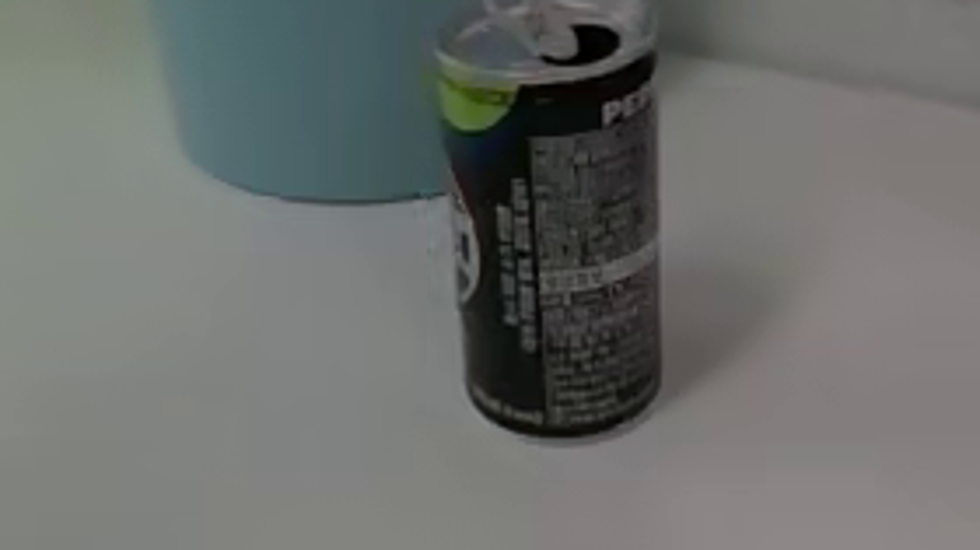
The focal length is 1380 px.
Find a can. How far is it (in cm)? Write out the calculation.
Pixel: (551, 124)
Endpoints: (454, 209), (657, 207)
Size in the image = √((657 − 454)² + (209 − 207)²) = 203 px
True size ≈ 4.7 cm
Distance = focal length × true size / size in the image = 1380 × 4.7 / 203 = 32.0 cm
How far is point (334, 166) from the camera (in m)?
0.442
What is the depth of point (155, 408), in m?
0.363
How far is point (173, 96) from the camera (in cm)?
47.0
